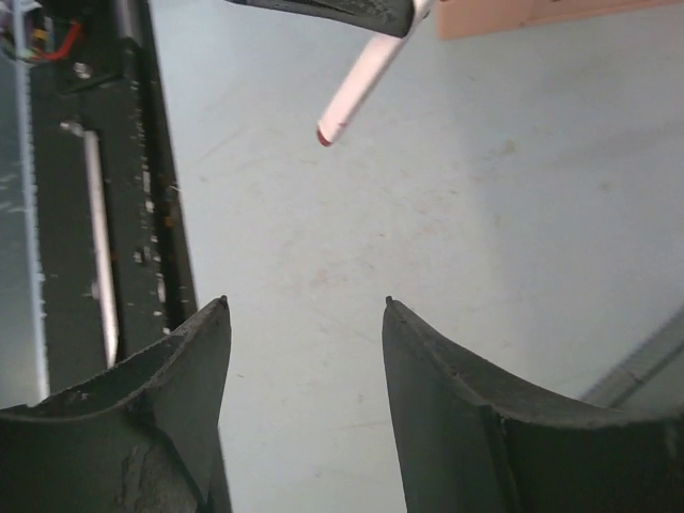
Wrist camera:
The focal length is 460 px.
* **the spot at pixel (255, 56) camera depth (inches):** 15.9
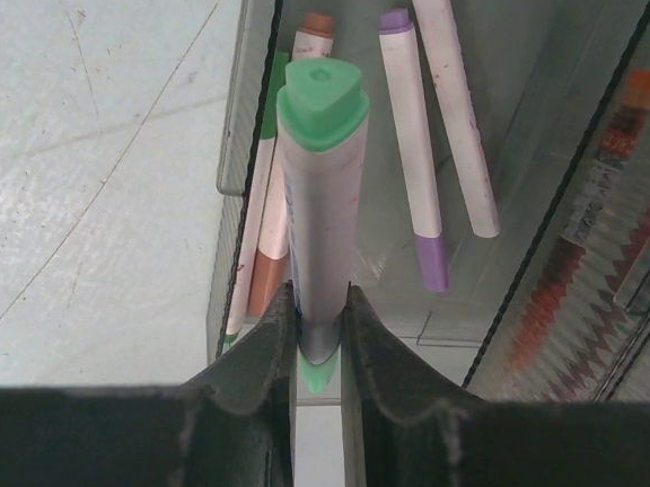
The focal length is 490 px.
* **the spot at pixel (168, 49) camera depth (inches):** 6.7
